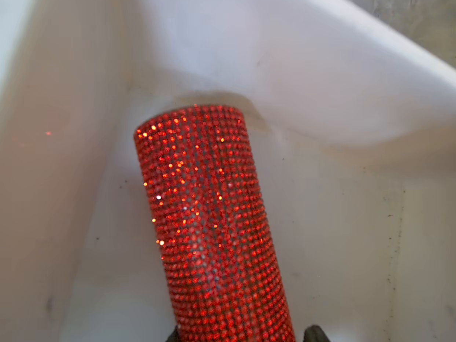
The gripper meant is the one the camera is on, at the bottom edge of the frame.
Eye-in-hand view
Needed: the hand-frame displacement taking the fingertips to the red microphone @ (217, 225). Give it in metres. Count left and up and forward as positive. (0.007, 0.048, -0.001)
